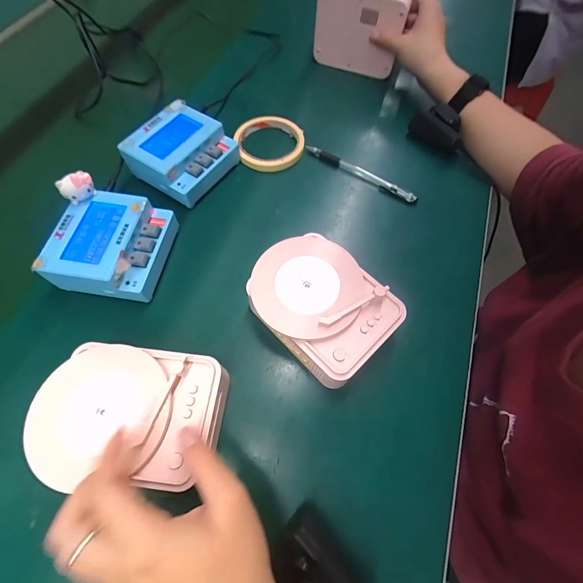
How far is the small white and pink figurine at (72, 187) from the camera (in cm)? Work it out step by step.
Opposite edges: (60, 194), (91, 177)
Physical size across the view ~ 3.6 cm
Size in pixels = sqrt((91 - 60)**2 + (194 - 177)**2) = 35 px
Focal length ~ 310 px
Distance from the camera = focal length * physical size / size in pixels = 310 * 3.6 / 35 = 31.9 cm
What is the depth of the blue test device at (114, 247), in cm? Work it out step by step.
Opposite edges: (56, 225), (164, 266)
Physical size across the view ~ 11.9 cm
Size in pixels = sqrt((164 - 56)**2 + (266 - 225)**2) = 116 px
Distance from the camera = focal length * physical size / size in pixels = 310 * 11.9 / 116 = 31.8 cm
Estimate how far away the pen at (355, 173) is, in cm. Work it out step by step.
Opposite edges: (305, 147), (416, 201)
Physical size across the view ~ 15.9 cm
Size in pixels = sqrt((416 - 305)**2 + (201 - 147)**2) = 123 px
Distance from the camera = focal length * physical size / size in pixels = 310 * 15.9 / 123 = 40.1 cm
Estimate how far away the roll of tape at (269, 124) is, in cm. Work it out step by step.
Opposite edges: (233, 138), (304, 138)
Physical size across the view ~ 9.6 cm
Size in pixels = 304 - 233 = 71 px
Distance from the camera = focal length * physical size / size in pixels = 310 * 9.6 / 71 = 41.9 cm
